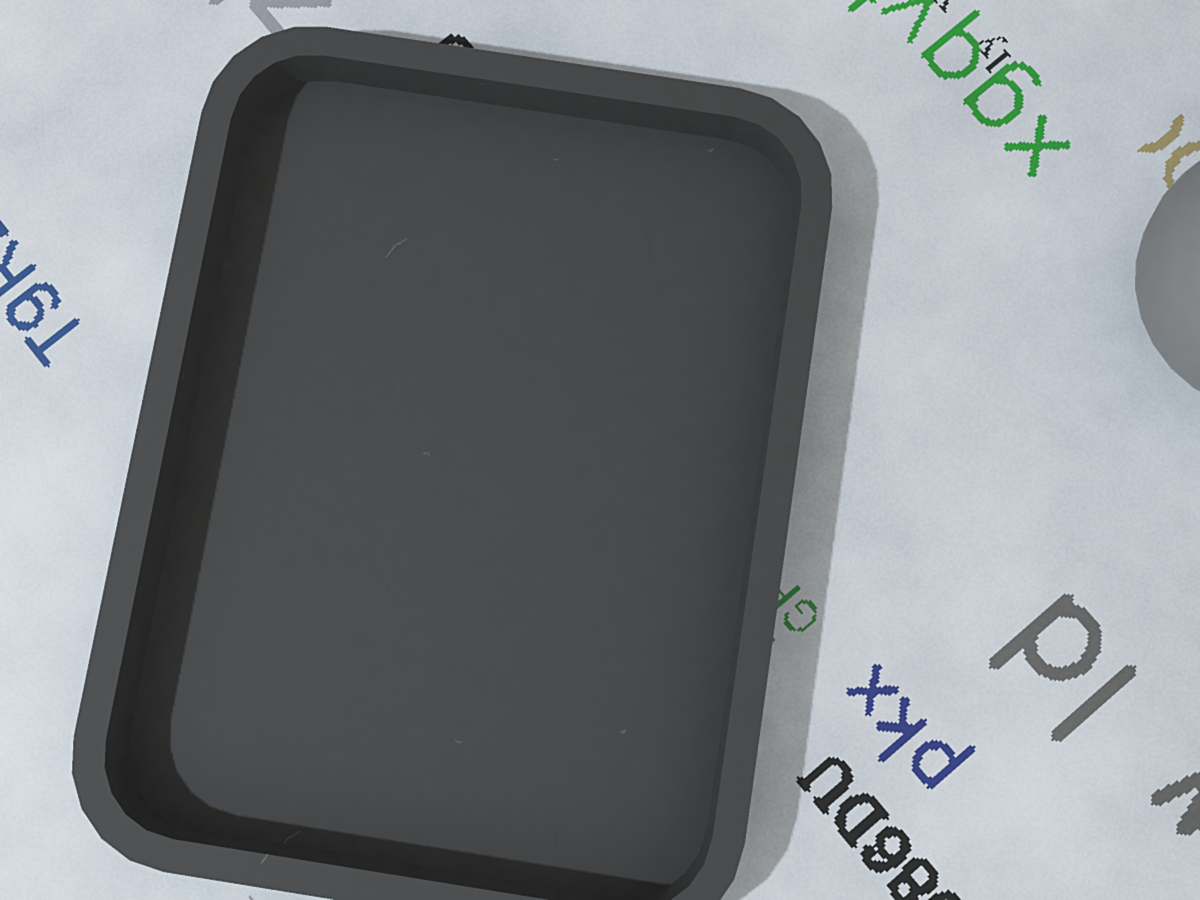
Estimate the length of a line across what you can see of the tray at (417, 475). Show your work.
Actual span: about 15.8 cm
Endpoints: (135, 434), (787, 531)
Span in the image = sqrt((787 - 135)^2 + (531 - 434)^2) = 659 px
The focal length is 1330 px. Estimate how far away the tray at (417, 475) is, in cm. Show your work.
Distance = focal length * actual span / span in the image = 1330 * 15.8 / 659 = 31.9 cm
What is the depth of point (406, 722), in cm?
32.4
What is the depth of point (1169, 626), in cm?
33.0
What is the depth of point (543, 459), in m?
0.333
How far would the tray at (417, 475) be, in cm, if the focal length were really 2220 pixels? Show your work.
Distance = focal length * actual span / span in the image = 2220 * 15.8 / 659 = 53.2 cm
